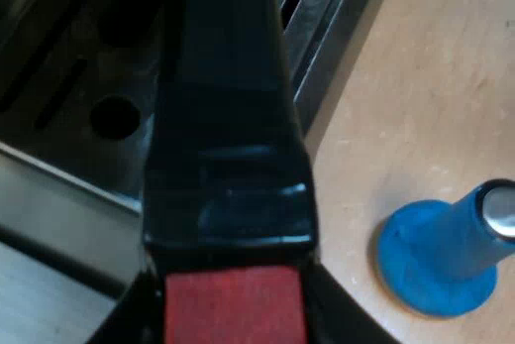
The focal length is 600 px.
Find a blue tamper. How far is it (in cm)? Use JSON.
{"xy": [446, 249], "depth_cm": 22.9}
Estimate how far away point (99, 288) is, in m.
0.209
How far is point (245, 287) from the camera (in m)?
0.086
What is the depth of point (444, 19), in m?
0.323
